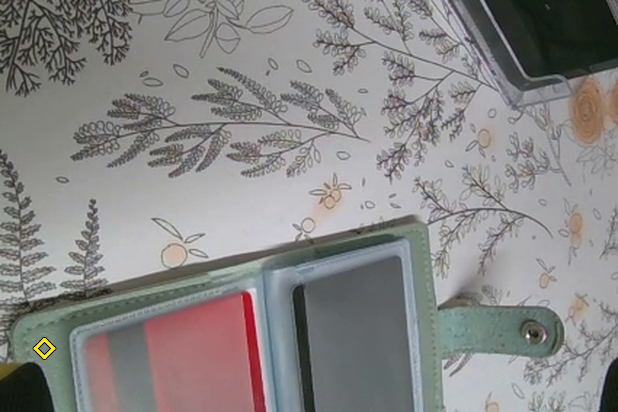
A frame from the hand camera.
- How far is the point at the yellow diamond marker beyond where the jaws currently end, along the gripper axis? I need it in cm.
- 4.8 cm
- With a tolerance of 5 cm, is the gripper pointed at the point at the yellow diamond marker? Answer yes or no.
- no
